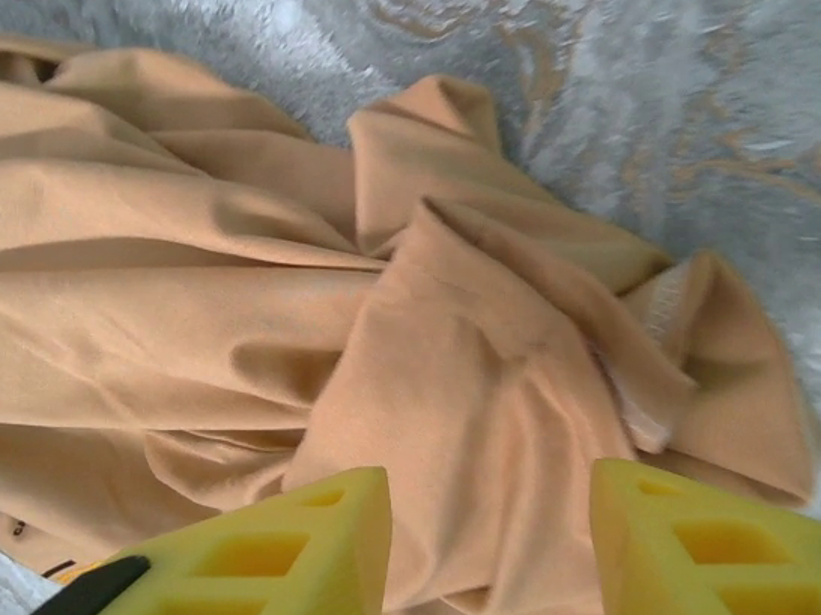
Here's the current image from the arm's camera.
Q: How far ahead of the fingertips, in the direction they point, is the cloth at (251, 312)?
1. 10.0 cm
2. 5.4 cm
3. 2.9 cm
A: 2
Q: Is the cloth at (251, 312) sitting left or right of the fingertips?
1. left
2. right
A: 1
